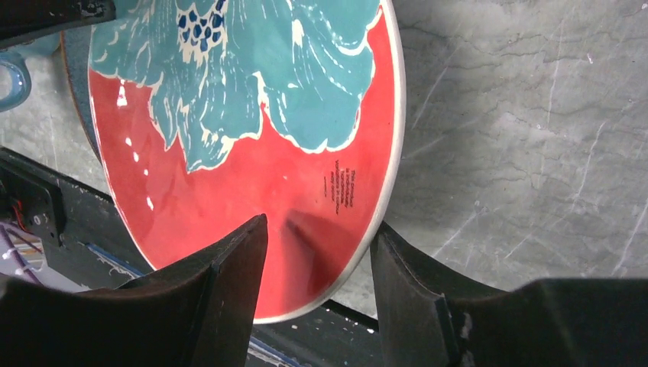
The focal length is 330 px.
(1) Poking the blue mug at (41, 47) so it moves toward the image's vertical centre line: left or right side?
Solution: left
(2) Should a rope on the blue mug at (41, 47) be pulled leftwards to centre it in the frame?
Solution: no
